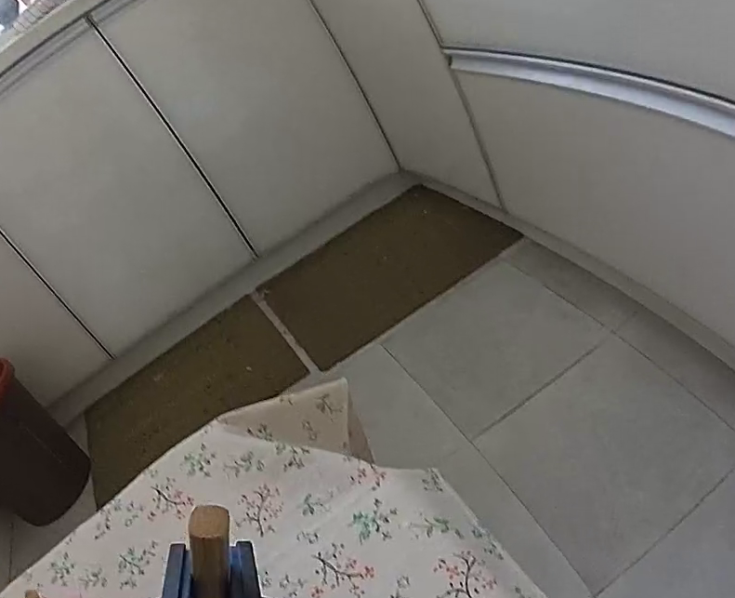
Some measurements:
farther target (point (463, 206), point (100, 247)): point (463, 206)
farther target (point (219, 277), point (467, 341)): point (219, 277)
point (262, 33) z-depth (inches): 42.7
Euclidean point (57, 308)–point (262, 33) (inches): 28.8
